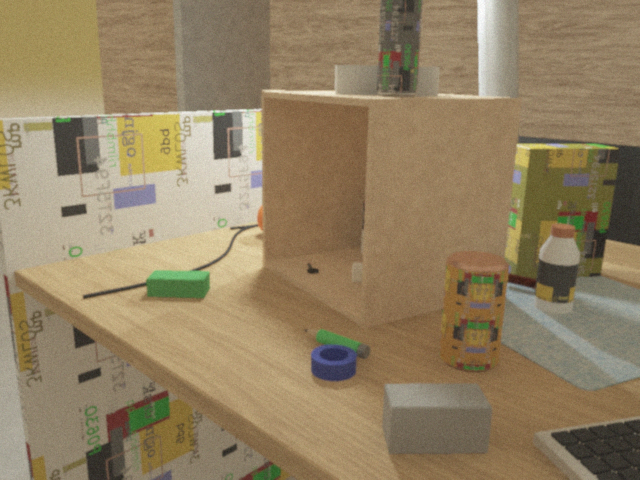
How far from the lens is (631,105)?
3543 mm

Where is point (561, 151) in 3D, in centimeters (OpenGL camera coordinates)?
(36.7, 13.4, -90.0)

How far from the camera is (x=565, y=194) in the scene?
0.920 meters

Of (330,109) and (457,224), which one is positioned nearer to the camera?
(457,224)

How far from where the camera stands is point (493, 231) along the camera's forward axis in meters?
0.839

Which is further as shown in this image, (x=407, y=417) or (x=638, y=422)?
(x=638, y=422)

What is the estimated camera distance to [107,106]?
5.725 meters

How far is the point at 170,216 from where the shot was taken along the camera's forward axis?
3.734 feet

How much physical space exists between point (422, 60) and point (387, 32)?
11.699 ft

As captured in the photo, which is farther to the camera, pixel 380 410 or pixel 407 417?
pixel 380 410

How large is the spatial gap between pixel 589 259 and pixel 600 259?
0.019 metres

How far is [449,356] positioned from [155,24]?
5225 millimetres

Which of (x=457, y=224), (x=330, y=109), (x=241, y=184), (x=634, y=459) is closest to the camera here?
(x=634, y=459)

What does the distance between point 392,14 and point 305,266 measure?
413 mm

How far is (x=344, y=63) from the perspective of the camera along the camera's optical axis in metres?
4.399

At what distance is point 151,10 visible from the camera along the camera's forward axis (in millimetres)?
5191

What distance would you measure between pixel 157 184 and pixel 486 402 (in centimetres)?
78.5

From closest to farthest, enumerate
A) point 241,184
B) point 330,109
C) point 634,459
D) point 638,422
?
point 634,459 → point 638,422 → point 330,109 → point 241,184

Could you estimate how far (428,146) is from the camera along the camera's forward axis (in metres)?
0.738

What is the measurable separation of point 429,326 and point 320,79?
13.100ft

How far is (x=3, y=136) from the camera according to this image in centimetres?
89.9

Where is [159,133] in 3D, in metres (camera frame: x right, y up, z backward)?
(-0.294, 0.195, -1.086)

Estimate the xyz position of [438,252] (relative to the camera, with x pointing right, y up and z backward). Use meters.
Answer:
(0.158, -0.017, -0.792)
